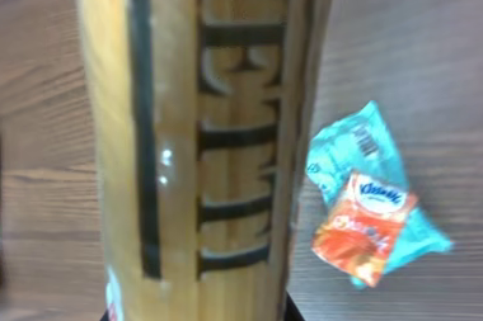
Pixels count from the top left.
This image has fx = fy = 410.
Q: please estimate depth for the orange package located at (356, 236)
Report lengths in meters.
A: 0.303 m
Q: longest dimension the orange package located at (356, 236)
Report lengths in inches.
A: 2.8 in
